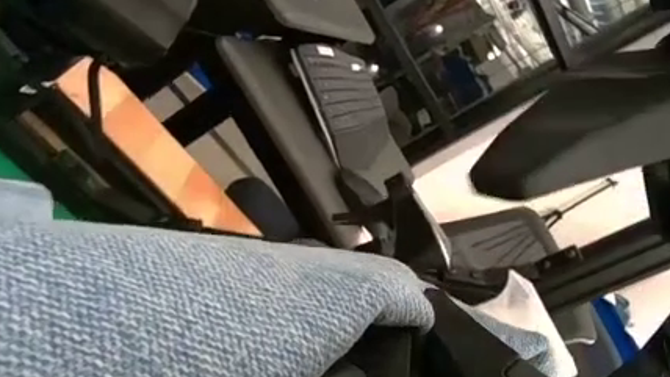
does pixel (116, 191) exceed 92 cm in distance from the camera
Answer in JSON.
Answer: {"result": false}
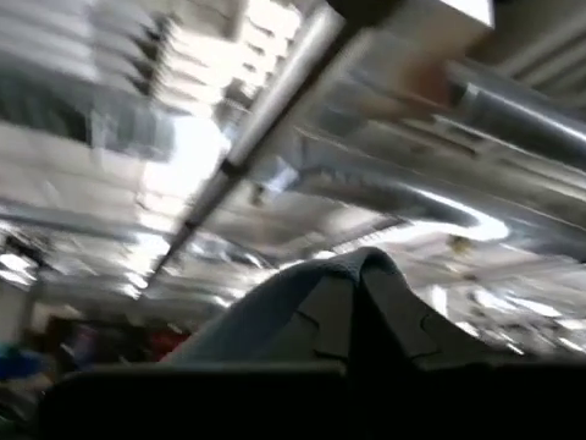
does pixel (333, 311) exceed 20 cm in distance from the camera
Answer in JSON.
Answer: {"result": false}
